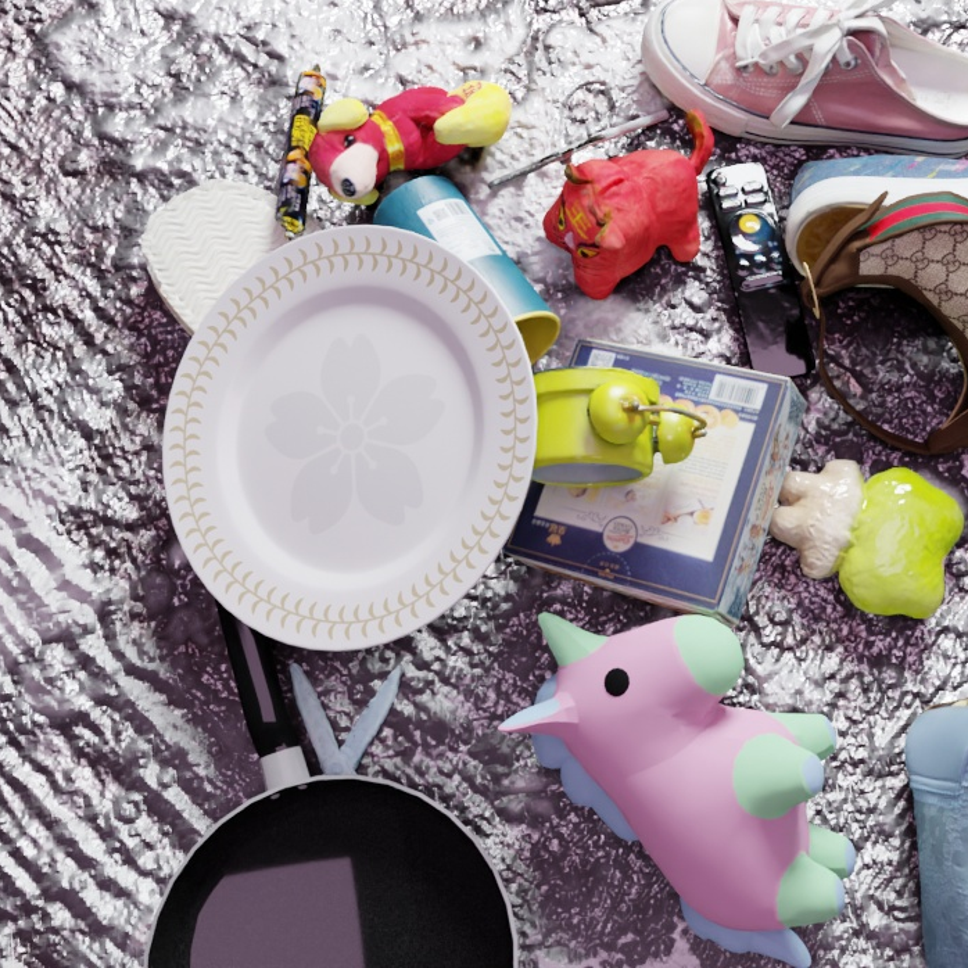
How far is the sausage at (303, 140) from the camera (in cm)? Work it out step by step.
Edges: (311, 68), (287, 237)
Real size ~ 10.9 cm
Size in the image = sqrt((311 - 287)**2 + (237 - 68)**2) = 171 px
Focal length ~ 1270 px
Depth = focal length * real size / size in the image = 1270 * 10.9 / 171 = 81.0 cm
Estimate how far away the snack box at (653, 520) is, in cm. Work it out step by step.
Edges: (695, 359), (620, 593)
Real size ~ 14.7 cm
Size in the image = sqrt((695 - 620)**2 + (593 - 359)**2) = 246 px
Depth = focal length * real size / size in the image = 1270 * 14.7 / 246 = 75.9 cm
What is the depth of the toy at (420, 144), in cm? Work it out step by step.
Edges: (315, 176), (499, 85)
Real size ~ 13.1 cm
Size in the image = sqrt((499 - 315)**2 + (176 - 85)**2) = 205 px
Depth = focal length * real size / size in the image = 1270 * 13.1 / 205 = 81.2 cm
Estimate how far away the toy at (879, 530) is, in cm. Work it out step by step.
Edges: (771, 529), (963, 529)
Real size ~ 11.7 cm
Size in the image = 963 - 771 = 192 px
Depth = focal length * real size / size in the image = 1270 * 11.7 / 192 = 77.4 cm
